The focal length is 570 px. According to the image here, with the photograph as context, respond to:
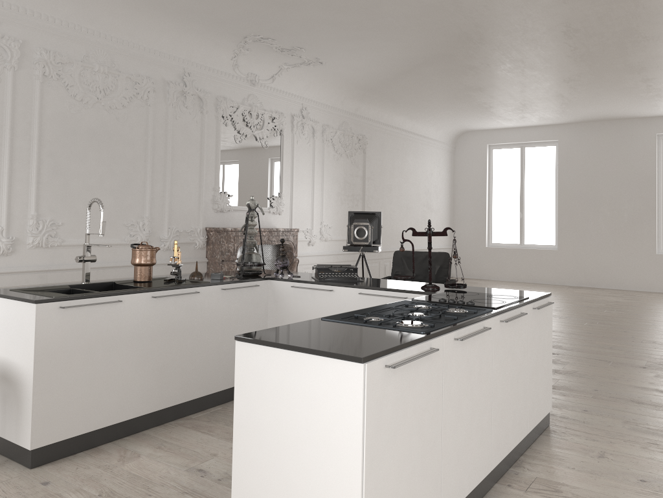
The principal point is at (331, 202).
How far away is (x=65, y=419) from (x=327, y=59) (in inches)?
262

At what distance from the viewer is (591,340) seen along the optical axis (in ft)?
22.5

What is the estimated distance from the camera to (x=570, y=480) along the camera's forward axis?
3.02 metres

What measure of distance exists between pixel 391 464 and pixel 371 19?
5.86 metres

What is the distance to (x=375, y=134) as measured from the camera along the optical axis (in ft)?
38.6

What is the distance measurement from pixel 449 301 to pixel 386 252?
8.88m

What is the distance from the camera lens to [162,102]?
734cm

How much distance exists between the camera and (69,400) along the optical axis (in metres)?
3.19

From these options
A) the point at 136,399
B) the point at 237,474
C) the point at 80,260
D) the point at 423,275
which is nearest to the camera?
the point at 237,474

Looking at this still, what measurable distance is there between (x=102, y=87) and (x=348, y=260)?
5732 millimetres

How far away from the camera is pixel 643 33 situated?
7.25 m

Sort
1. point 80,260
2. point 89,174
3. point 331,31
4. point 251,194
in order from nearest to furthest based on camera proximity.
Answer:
point 80,260, point 89,174, point 331,31, point 251,194

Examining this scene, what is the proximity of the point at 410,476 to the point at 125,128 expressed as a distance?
19.1 feet

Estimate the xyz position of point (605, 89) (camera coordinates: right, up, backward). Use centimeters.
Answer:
(489, 202, -1022)

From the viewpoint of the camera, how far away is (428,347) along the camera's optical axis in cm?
227

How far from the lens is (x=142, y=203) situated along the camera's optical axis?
23.2ft

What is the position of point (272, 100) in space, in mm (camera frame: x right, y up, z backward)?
(-934, 1628, -9121)

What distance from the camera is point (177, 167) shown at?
7.53 metres

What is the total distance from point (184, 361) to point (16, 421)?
1055mm

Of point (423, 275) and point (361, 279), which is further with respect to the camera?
point (423, 275)

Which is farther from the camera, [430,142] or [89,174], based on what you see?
[430,142]

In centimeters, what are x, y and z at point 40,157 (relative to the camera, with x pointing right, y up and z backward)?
(-307, 48, -603)

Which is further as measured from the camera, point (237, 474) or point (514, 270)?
point (514, 270)
